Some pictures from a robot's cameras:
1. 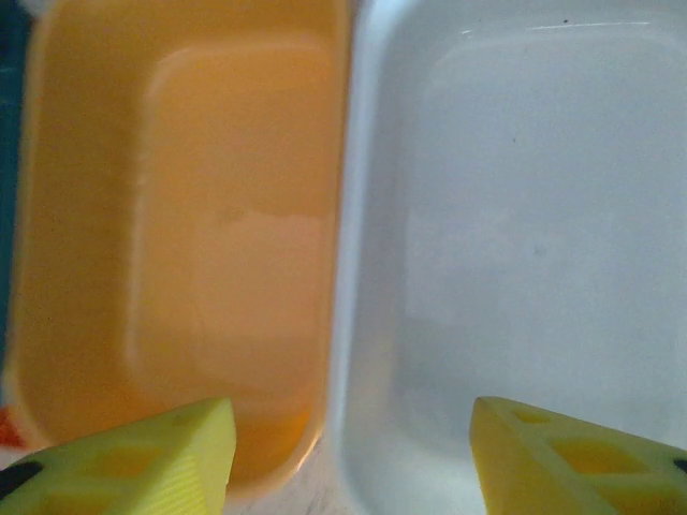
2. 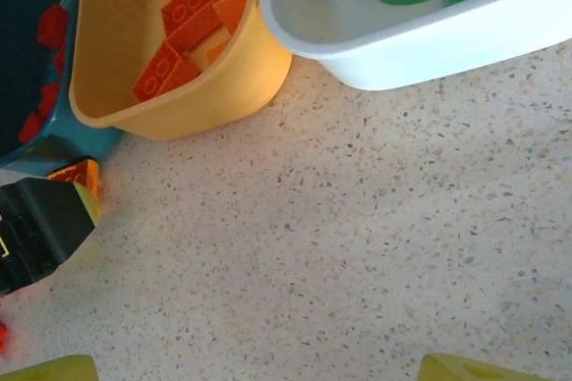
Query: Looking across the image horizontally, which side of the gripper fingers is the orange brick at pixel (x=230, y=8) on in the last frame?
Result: left
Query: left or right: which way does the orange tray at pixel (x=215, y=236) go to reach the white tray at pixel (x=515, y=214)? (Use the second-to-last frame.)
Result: right
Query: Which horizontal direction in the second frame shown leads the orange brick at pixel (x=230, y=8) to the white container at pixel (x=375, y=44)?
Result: right
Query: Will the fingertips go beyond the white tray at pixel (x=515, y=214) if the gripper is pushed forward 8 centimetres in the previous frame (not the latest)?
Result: no
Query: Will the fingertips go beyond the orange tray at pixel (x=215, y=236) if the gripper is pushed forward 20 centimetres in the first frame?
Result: yes
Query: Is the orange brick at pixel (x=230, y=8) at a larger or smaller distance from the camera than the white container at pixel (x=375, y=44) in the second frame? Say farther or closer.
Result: farther
